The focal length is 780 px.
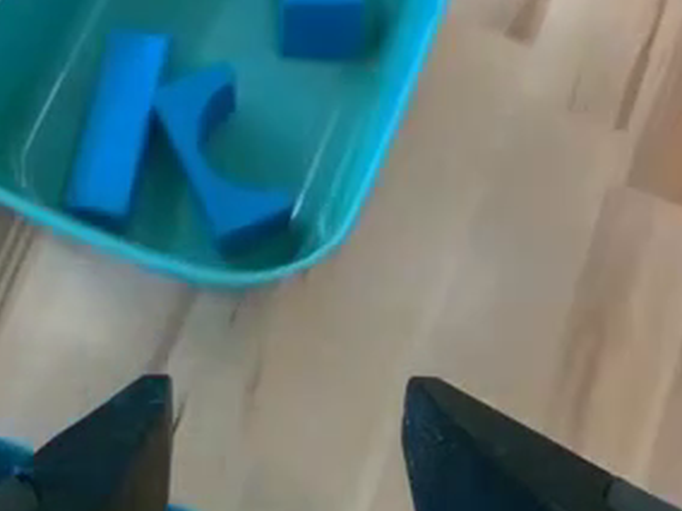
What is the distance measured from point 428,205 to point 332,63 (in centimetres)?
6.9

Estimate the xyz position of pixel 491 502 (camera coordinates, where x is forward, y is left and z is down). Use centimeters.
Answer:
(8.1, -1.5, 2.5)

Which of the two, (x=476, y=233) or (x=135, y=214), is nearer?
(x=135, y=214)

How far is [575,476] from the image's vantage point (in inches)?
3.09

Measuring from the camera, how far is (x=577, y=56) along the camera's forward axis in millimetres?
340

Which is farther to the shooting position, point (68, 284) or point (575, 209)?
point (575, 209)

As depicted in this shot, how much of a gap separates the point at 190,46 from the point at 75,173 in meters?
0.074

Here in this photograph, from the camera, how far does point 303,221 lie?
29.9 centimetres

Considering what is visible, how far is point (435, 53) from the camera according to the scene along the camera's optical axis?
0.331 metres

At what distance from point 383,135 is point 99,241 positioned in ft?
0.288

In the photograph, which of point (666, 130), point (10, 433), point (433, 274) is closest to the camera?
point (10, 433)

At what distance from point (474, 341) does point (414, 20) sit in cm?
12.0

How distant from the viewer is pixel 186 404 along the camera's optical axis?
27.8cm

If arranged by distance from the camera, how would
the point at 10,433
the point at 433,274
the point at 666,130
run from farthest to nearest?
1. the point at 666,130
2. the point at 433,274
3. the point at 10,433

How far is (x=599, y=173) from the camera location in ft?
1.071

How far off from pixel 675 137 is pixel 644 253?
52 millimetres

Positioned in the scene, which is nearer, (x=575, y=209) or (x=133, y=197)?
(x=133, y=197)

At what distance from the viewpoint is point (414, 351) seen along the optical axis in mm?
296

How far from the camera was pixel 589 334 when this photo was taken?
1.011 ft

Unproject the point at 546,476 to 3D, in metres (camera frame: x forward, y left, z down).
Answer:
(0.078, -0.019, 0.021)

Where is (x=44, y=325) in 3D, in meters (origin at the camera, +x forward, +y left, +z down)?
(0.278, 0.111, 0.026)

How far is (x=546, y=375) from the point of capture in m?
0.302

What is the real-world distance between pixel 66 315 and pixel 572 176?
0.205 m
